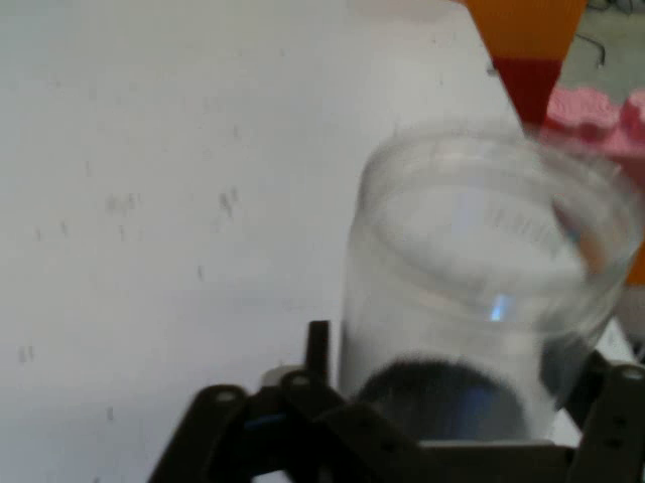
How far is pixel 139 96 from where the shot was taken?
52.9 centimetres

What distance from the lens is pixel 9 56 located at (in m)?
0.572

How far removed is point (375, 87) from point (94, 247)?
30.1 cm

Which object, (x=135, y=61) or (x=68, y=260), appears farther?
(x=135, y=61)

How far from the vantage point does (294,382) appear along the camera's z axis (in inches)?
5.27

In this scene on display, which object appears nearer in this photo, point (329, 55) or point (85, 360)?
point (85, 360)

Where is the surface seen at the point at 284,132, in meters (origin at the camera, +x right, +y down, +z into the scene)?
(-0.031, -0.090, 0.497)

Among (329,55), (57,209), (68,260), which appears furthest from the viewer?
(329,55)

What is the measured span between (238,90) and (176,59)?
0.084 metres

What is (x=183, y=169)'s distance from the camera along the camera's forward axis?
450mm

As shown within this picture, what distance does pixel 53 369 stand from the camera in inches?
12.29

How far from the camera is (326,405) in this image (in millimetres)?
125

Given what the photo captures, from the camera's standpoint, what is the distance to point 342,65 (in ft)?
1.949

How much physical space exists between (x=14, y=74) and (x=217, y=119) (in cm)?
19.5

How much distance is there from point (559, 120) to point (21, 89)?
739 millimetres

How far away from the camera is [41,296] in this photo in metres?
0.349

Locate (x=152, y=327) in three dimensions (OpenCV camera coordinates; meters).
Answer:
(-0.093, 0.047, 0.336)
